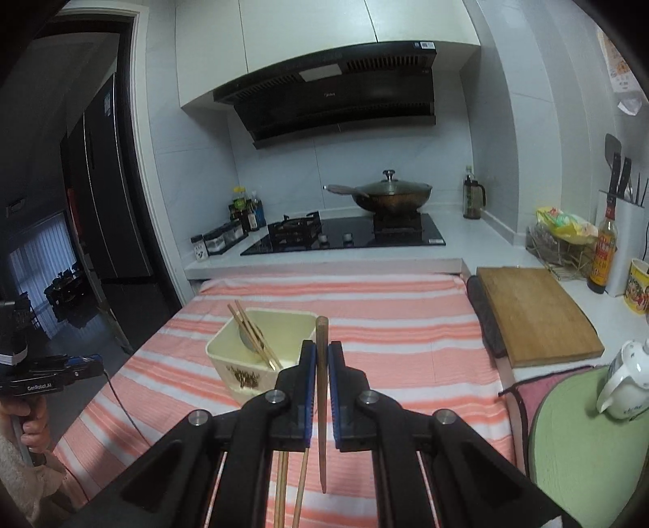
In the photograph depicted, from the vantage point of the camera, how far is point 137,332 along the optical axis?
1.270 metres

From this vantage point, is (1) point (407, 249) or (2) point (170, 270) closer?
(1) point (407, 249)

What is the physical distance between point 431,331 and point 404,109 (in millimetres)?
922

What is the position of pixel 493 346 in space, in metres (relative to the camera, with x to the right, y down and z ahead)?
(0.296, 0.113, 0.341)

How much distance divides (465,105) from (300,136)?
84.1 cm

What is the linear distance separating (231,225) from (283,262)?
47.1 cm

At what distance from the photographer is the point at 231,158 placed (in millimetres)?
1209

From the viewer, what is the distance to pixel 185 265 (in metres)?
0.941

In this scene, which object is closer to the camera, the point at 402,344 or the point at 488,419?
the point at 488,419

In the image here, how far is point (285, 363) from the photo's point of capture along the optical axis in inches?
17.54

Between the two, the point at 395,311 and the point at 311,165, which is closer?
the point at 395,311

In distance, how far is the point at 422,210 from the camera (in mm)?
1110

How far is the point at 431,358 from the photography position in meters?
0.401

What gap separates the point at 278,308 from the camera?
650 millimetres

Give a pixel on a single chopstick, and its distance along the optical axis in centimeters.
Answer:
(322, 390), 11.7 centimeters

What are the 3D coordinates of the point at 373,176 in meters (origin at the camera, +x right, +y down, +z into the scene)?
(0.258, -0.505, 1.118)

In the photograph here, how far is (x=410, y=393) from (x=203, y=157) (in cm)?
123.4

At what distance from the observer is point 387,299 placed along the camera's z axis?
601 millimetres
